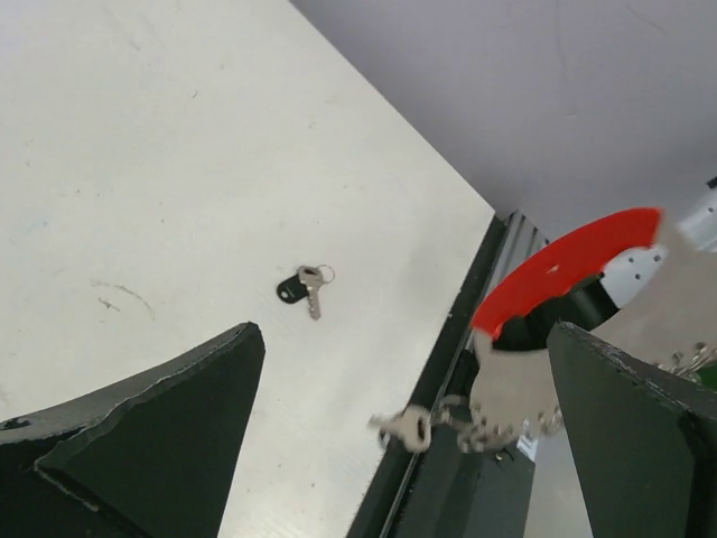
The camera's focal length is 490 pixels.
[request] Need to move the gripper toward the key — which way sideways should it go?
[reply] Left
[request] Pretend the robot grabs the red tag and brings it to the key. Does the gripper carry it left or right in the frame?
[reply] Left
